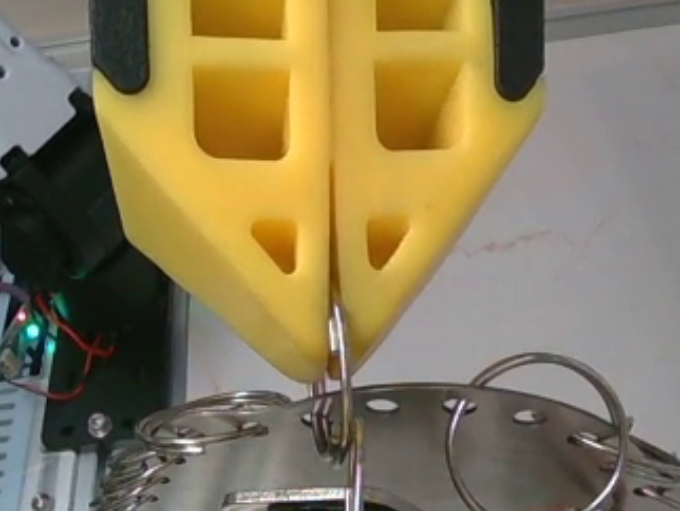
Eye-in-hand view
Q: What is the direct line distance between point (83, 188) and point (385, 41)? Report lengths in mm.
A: Around 340 millimeters, point to point.
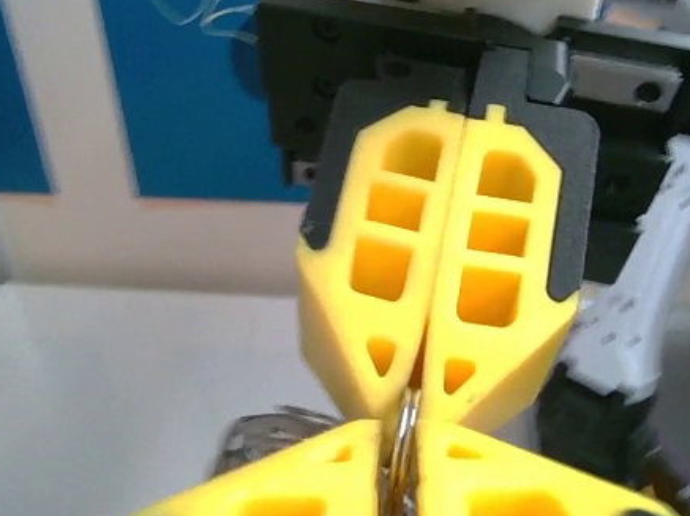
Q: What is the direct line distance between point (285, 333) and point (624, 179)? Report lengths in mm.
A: Around 662 millimeters, point to point.
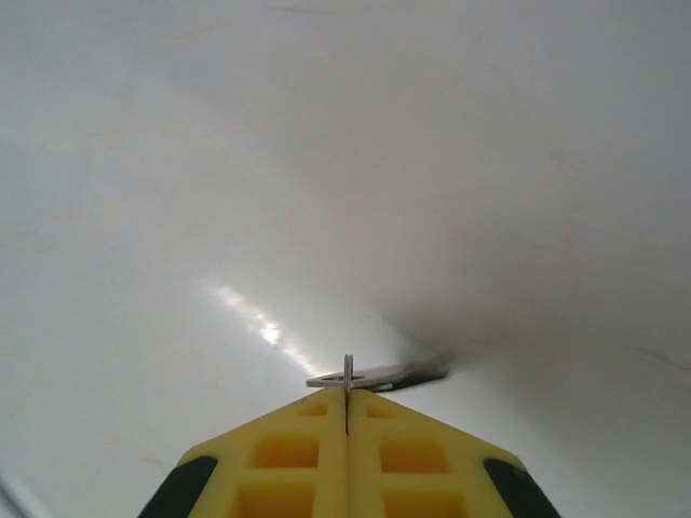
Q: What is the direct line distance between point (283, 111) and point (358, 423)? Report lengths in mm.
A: Around 121 millimeters, point to point.
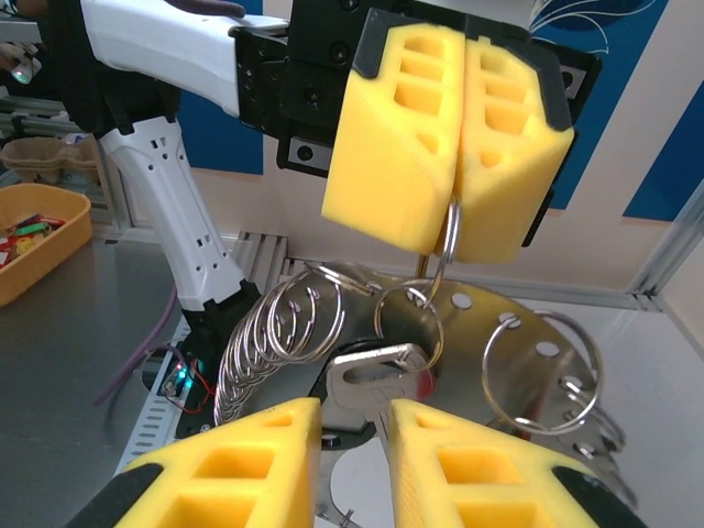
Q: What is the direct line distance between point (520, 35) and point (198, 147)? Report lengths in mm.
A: Around 656 millimeters, point to point.
